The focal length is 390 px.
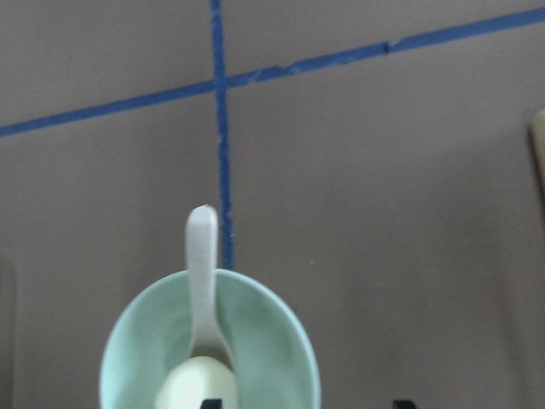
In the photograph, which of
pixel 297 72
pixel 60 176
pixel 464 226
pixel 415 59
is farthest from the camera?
pixel 60 176

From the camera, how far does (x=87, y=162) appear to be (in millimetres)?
339

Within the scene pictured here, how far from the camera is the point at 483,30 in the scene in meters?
0.267

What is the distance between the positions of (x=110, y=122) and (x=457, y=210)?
0.282 metres

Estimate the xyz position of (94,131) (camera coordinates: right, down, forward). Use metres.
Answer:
(-0.156, -0.062, 0.341)

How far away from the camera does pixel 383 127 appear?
0.276 metres

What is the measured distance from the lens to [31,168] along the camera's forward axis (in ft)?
1.162

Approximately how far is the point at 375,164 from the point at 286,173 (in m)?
0.063

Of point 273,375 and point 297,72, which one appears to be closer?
point 273,375

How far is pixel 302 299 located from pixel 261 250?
0.150ft

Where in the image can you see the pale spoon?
[202, 273]

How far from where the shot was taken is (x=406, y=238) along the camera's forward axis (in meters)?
0.263

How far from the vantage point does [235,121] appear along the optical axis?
0.307 meters

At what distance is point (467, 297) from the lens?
0.816ft

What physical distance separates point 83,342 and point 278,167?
20.9 centimetres

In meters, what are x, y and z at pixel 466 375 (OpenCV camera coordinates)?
(0.119, 0.106, 0.243)

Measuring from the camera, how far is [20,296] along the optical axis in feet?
1.109

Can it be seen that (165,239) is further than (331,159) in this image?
Yes
